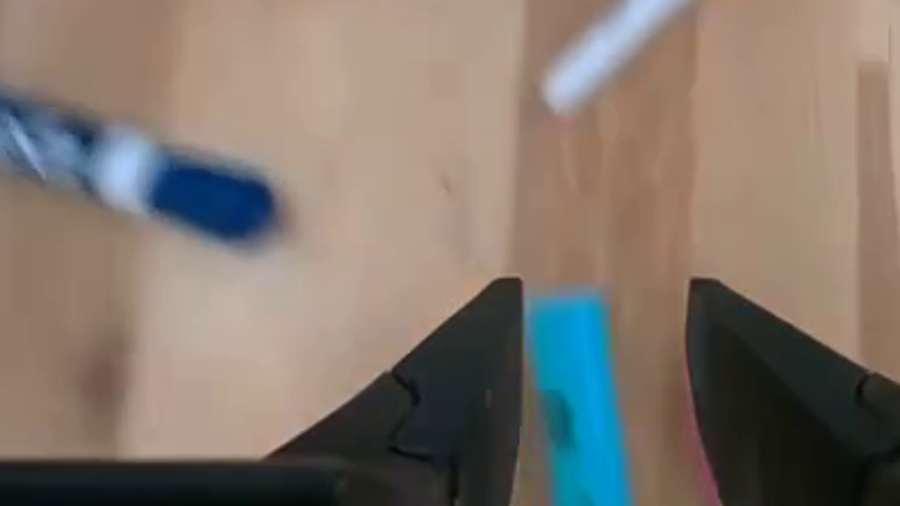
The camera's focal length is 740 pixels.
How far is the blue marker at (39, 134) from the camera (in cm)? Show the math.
Physical size ~ 1.7 cm
Opposite edges: (27, 177), (48, 107)
Size in pixels = sqrt((48 - 27)**2 + (177 - 107)**2) = 73 px
Distance = focal length * physical size / size in pixels = 740 * 1.7 / 73 = 17.2 cm
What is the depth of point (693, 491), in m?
0.179
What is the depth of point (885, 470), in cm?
5.8
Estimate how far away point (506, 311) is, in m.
0.094
